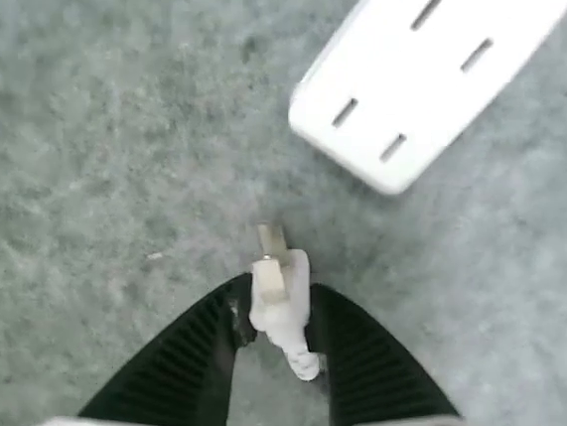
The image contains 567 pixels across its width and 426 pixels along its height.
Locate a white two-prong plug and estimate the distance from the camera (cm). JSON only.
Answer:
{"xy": [281, 314], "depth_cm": 11.0}

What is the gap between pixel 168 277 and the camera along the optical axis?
128 mm

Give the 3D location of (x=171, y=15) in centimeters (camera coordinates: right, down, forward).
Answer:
(-2.4, -4.2, 9.6)

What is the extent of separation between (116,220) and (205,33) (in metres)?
0.054

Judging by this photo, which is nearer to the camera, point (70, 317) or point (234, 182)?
point (234, 182)

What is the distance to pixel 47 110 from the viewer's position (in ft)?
0.348

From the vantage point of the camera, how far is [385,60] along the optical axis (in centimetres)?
8.2

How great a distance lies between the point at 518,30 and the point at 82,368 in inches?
5.92

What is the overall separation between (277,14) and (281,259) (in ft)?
0.190

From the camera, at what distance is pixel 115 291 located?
13.1cm

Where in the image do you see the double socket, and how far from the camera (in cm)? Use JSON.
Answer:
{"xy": [432, 70], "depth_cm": 8.2}

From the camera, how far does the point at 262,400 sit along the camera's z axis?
0.500ft

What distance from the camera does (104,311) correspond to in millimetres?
134

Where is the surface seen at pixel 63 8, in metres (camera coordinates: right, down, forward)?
(-0.046, -0.043, 0.096)

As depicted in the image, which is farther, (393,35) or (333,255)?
(333,255)

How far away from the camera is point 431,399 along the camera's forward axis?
8.4cm

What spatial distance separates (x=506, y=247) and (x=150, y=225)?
96mm

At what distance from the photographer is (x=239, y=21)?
0.314 ft

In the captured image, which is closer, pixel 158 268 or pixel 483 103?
pixel 483 103
